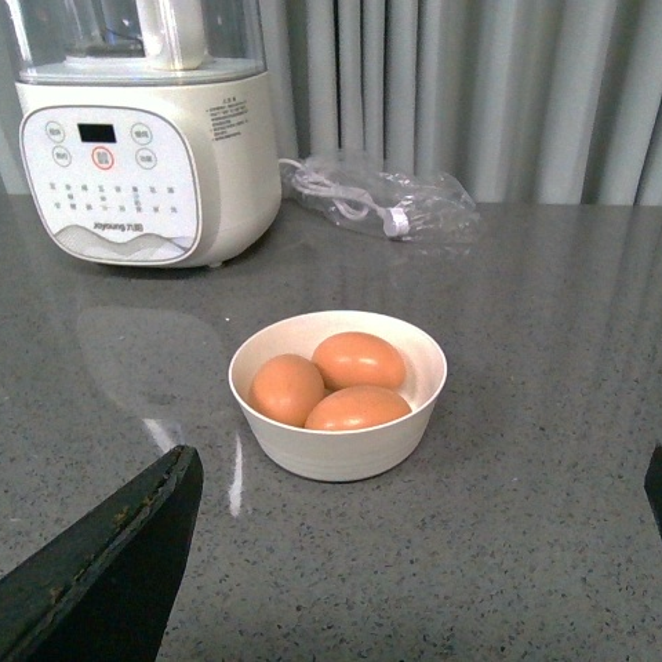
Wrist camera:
How far does the arm still need to advance before the fingertips are even with the egg at (287, 388)? Roughly is fine.
Answer: It's 17 cm.
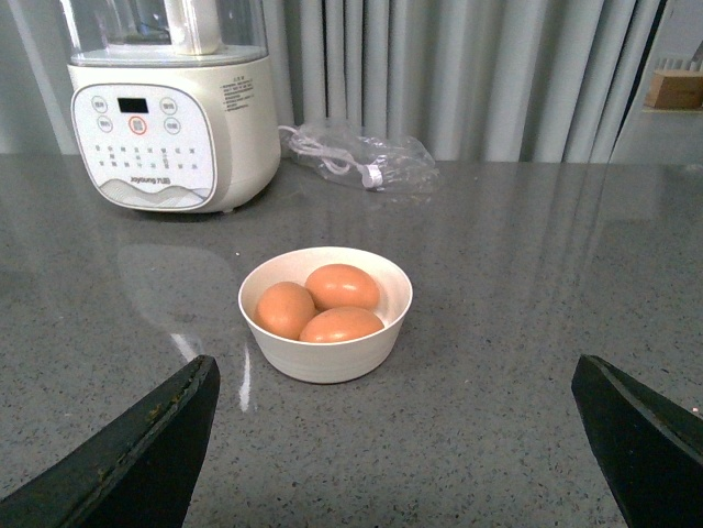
How far does the arm still need to advance before the fingertips are even with the round white bowl at (326, 354)? Roughly is fine.
Answer: It's 13 cm.
